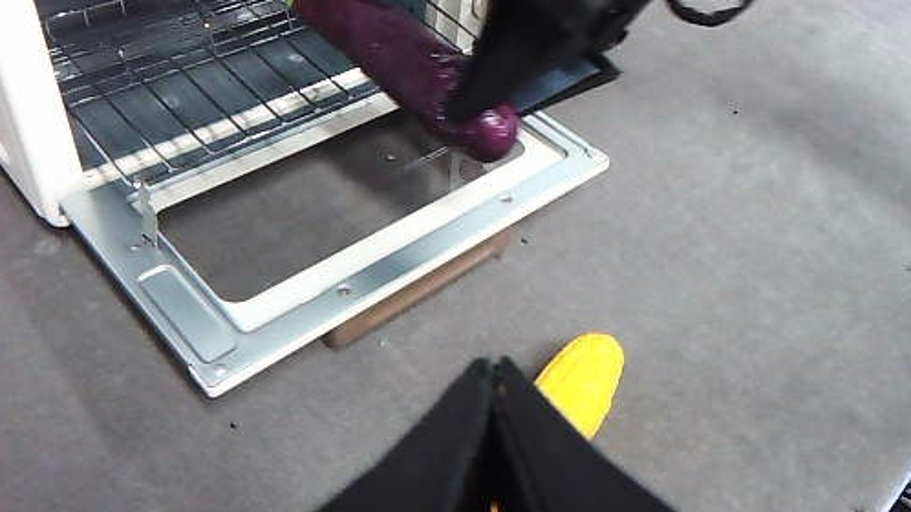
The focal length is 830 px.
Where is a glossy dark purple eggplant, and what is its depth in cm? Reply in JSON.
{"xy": [401, 55], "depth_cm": 44.6}
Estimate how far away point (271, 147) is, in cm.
51.5
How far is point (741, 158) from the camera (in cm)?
63.9
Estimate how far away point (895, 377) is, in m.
0.505
